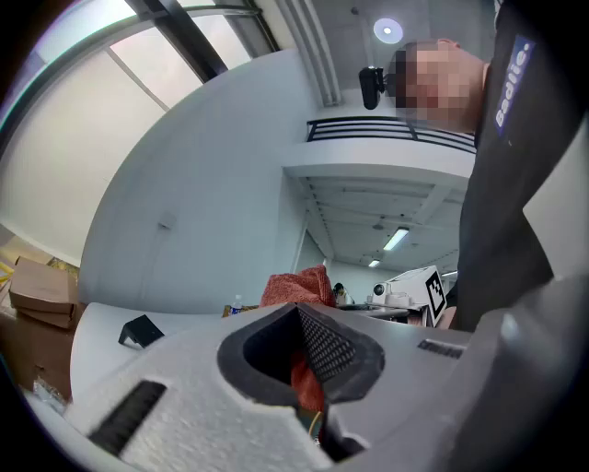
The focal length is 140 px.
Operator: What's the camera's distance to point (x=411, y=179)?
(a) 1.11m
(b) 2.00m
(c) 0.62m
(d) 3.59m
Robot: a
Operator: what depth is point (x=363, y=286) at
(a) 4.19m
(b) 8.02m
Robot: a
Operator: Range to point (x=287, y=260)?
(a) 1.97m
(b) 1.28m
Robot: a
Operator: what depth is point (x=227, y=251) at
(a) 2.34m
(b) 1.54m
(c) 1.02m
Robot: c
